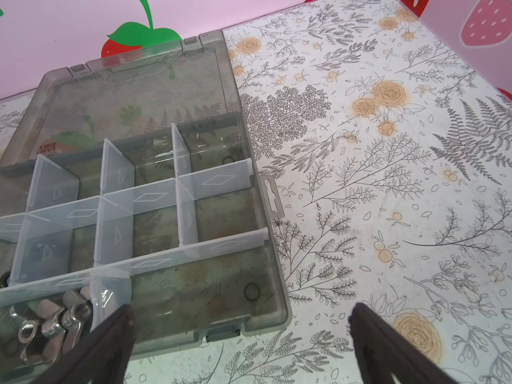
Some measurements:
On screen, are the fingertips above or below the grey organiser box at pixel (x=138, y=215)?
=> Below
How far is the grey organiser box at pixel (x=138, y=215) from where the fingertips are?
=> About 20.6 cm
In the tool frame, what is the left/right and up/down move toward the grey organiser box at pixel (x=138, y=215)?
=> Left: 12.0 cm, then down: 5.2 cm
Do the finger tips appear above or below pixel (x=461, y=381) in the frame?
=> Above
